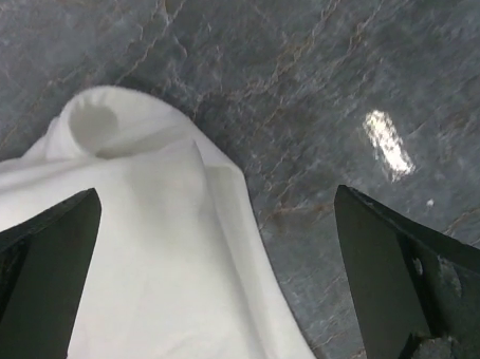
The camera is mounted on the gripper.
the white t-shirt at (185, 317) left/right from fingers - Left 0.014 m.
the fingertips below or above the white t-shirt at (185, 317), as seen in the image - Above.
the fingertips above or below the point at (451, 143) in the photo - Below.
